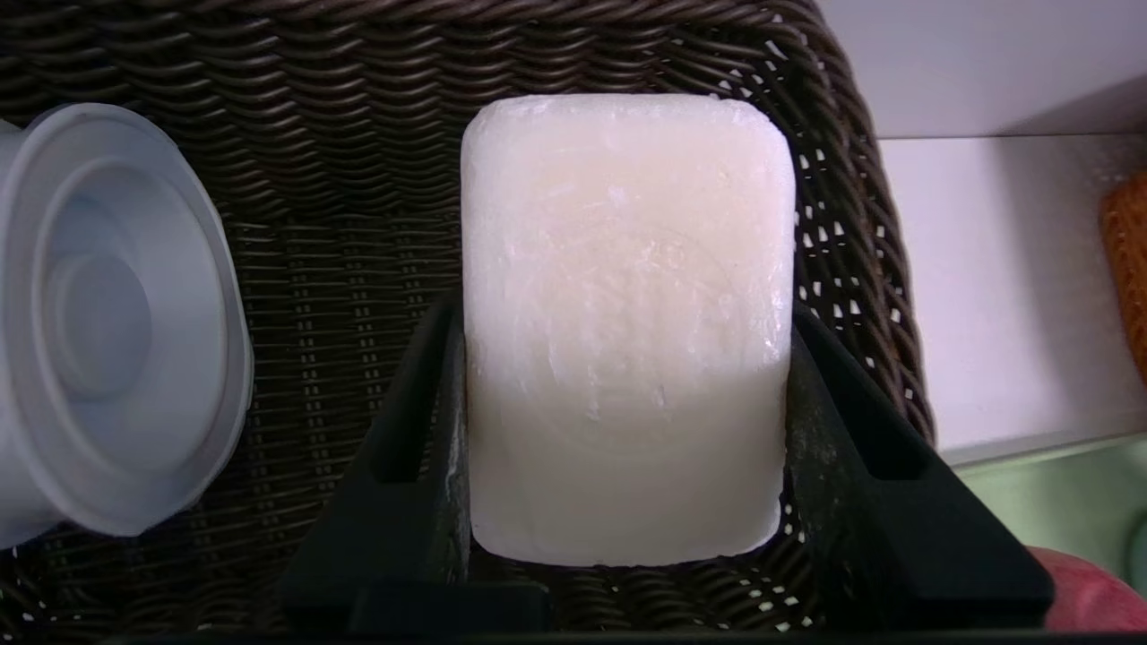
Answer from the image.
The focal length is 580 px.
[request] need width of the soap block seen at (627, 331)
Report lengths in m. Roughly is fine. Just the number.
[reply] 0.06
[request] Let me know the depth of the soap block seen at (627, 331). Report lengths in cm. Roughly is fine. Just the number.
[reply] 11
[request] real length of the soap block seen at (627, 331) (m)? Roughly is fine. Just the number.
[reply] 0.09
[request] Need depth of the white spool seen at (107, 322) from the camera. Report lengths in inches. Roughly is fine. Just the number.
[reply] 6
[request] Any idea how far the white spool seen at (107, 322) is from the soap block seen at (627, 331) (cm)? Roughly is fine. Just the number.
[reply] 14
